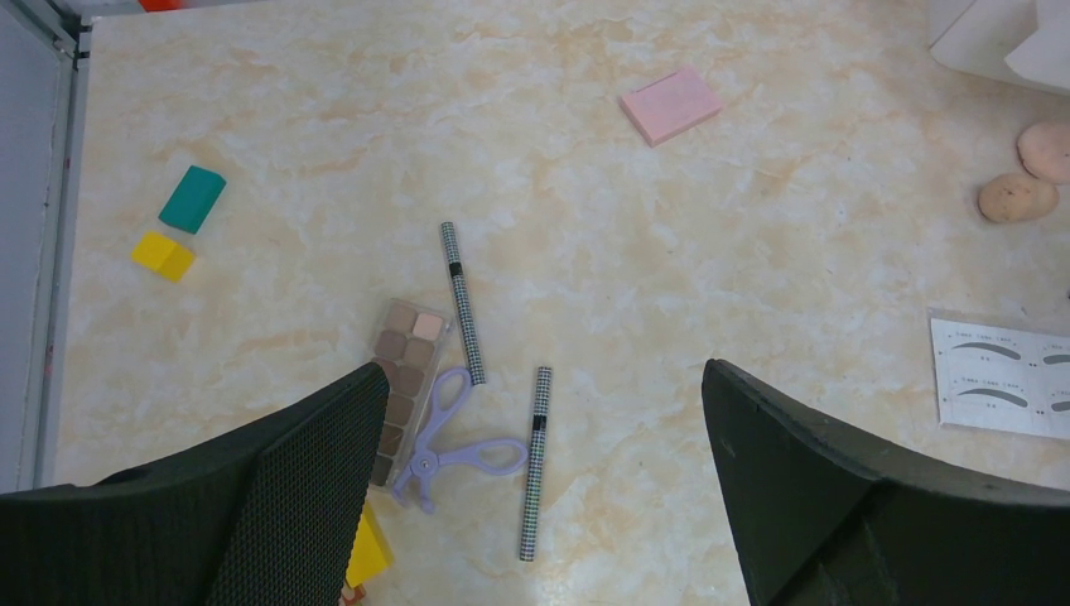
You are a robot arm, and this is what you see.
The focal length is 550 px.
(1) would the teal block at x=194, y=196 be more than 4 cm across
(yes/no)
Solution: No.
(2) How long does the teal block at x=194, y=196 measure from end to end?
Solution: 5 cm.
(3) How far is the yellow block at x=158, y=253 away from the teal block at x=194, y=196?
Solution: 5 cm.
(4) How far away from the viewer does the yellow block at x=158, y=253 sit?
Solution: 39 cm.
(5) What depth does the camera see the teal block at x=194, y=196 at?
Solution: 42 cm.
